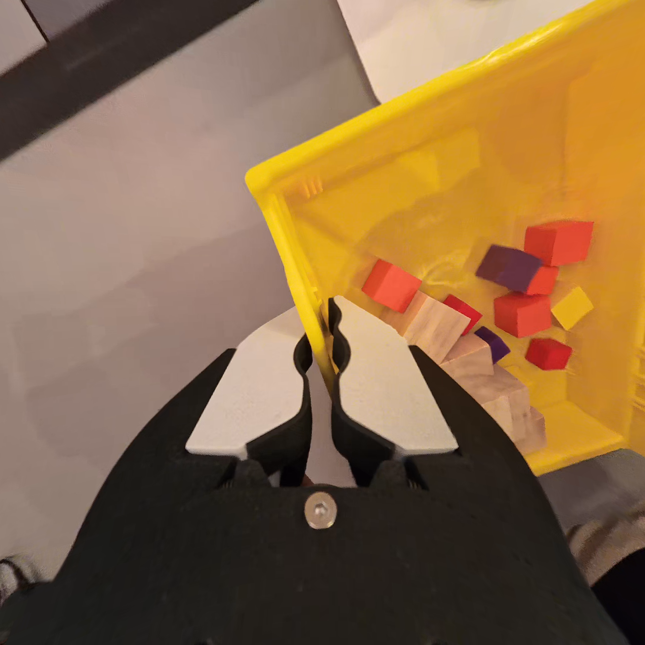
- Where along the depth axis is the spot at pixel x=78, y=1, counting from the camera? I need it in cm.
= 19.5
- Estimate the distance from the camera to the spot at pixel x=311, y=28. I need it in cm.
= 20.1
- How far is the silver hex-socket screw near x=320, y=511 from the yellow box near x=401, y=167? I need it in cm.
= 18.7
- the yellow box near x=401, y=167 or the silver hex-socket screw near x=320, y=511 nearer to camera
= silver hex-socket screw
- Measure how far the spot at pixel x=238, y=241 and the spot at pixel x=385, y=312 are from each other. I need it in cm.
= 13.9
- How far is the spot at pixel x=311, y=28 to the spot at pixel x=599, y=442? I need it in cm.
= 38.7
